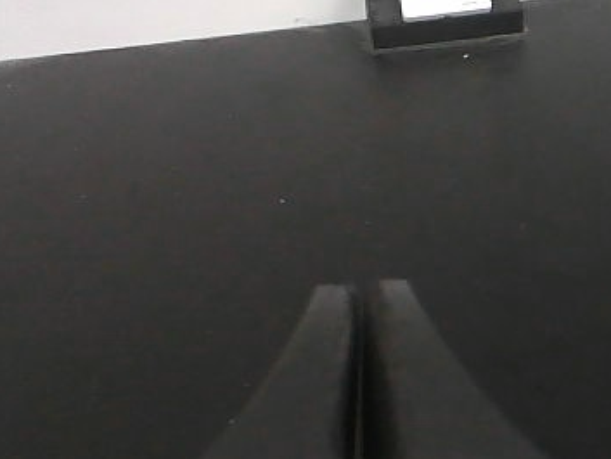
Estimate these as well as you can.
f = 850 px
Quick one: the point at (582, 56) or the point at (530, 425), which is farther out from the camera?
the point at (582, 56)
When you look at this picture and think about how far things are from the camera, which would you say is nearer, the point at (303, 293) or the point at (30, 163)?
the point at (303, 293)
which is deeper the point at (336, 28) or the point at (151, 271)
the point at (336, 28)
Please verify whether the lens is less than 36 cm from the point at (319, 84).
no
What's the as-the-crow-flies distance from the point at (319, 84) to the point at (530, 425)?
approx. 42.3 cm
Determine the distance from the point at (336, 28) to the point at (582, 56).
approx. 25.7 cm
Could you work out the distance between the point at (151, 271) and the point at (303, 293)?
approx. 10.3 cm
